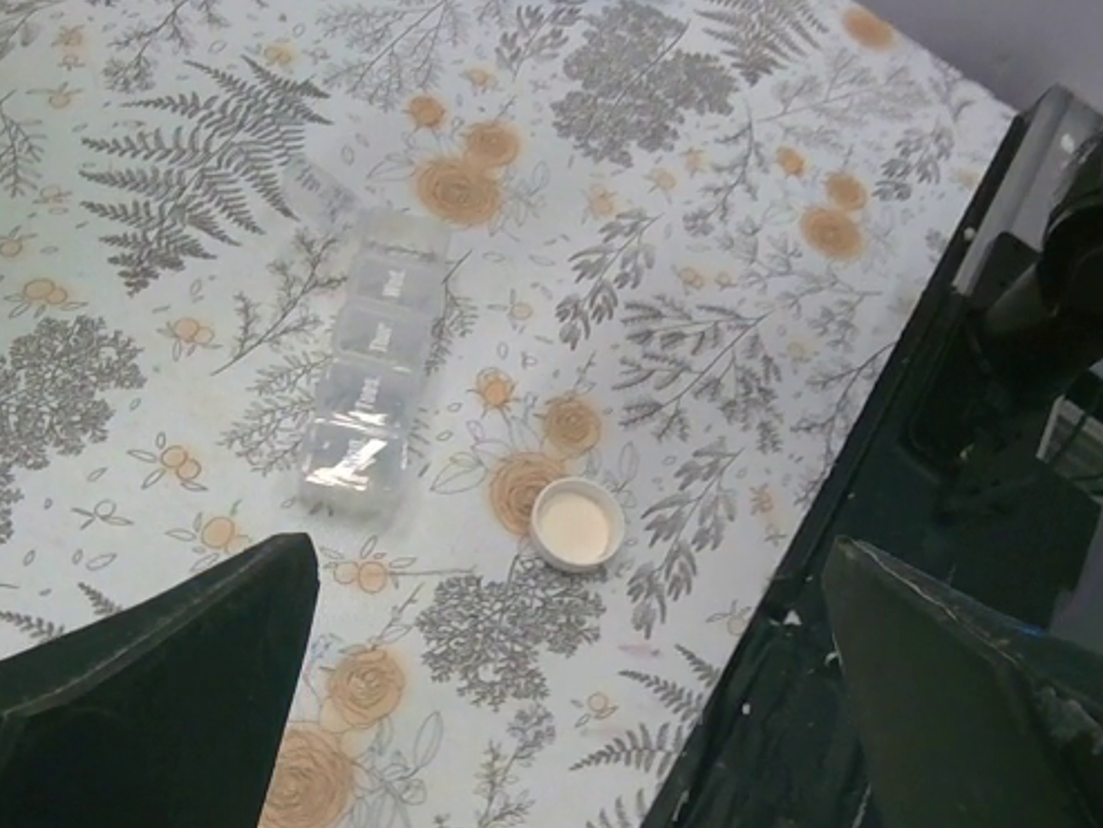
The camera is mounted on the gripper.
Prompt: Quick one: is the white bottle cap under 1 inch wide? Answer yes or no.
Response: no

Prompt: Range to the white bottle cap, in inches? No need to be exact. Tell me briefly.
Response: 15 inches from the camera.

